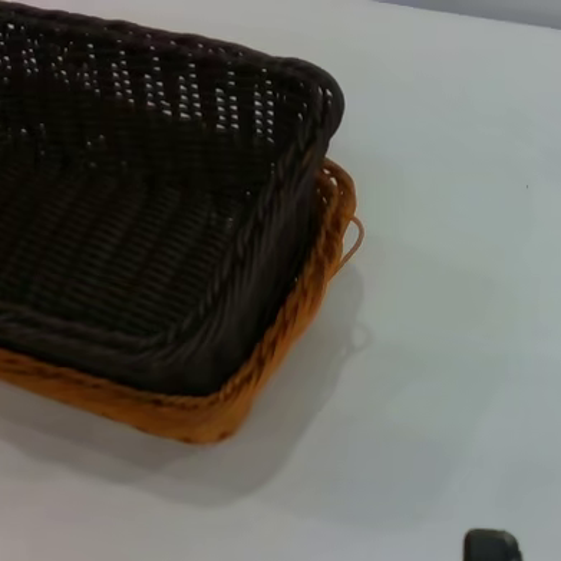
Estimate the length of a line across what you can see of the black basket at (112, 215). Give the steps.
Real size ≈ 20.2 cm
Opposite edges: (89, 372), (153, 31)
Size in the image = sqrt((153 - 89)^2 + (372 - 31)^2) = 347 px
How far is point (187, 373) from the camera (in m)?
0.43
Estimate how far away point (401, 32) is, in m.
0.74
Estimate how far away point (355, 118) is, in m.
0.68
